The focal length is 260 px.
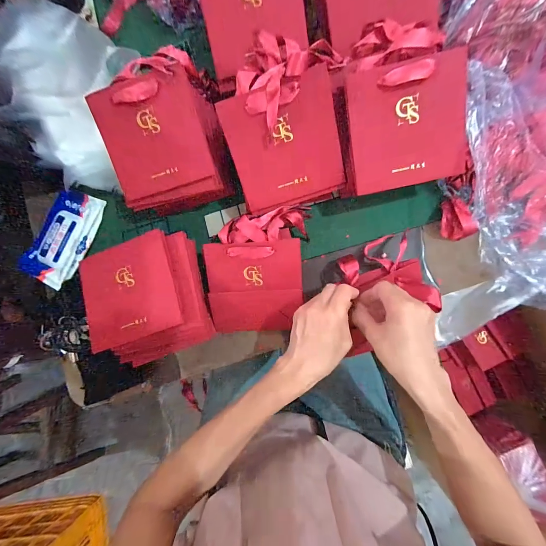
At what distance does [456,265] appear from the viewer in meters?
0.386

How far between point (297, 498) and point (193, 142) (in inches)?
18.27

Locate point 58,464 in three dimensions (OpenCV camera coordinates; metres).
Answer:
(-0.653, 0.585, 0.792)

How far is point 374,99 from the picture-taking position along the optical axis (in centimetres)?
31.7

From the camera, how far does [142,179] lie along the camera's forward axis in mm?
386

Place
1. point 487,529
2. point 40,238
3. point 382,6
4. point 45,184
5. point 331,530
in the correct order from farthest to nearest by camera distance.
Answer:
point 45,184
point 40,238
point 382,6
point 487,529
point 331,530

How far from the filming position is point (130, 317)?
1.176 ft

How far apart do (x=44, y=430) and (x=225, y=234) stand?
0.902 meters

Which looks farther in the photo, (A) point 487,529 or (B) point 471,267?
(B) point 471,267

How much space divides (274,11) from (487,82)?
298 millimetres

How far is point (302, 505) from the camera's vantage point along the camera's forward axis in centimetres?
25.6

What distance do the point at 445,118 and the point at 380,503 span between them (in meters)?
0.481

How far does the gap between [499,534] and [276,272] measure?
37.5 centimetres

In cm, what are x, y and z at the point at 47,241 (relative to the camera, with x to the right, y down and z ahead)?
(-37.9, -5.3, 43.8)

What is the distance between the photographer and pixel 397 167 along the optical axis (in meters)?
0.340

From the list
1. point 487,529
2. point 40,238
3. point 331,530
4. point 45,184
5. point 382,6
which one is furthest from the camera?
point 45,184

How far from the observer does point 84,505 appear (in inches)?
33.98

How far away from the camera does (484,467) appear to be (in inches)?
10.44

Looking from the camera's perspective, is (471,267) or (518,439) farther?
(518,439)

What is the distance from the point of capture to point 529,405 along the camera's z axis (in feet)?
2.088

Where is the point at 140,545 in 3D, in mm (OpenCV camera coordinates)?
(-122, 251, 239)

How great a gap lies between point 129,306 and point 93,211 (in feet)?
0.689
